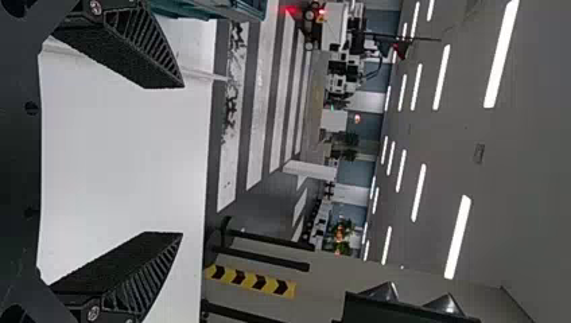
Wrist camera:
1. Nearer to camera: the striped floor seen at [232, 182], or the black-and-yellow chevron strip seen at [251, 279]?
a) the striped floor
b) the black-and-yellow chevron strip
b) the black-and-yellow chevron strip
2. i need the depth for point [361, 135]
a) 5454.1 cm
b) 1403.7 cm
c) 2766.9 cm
b) 1403.7 cm
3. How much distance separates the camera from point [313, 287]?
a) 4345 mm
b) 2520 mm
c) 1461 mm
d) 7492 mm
b) 2520 mm
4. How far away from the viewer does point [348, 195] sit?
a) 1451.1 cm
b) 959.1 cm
a) 1451.1 cm
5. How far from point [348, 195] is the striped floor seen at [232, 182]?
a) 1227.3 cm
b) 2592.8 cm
a) 1227.3 cm
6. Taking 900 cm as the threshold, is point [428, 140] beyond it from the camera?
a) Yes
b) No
b) No
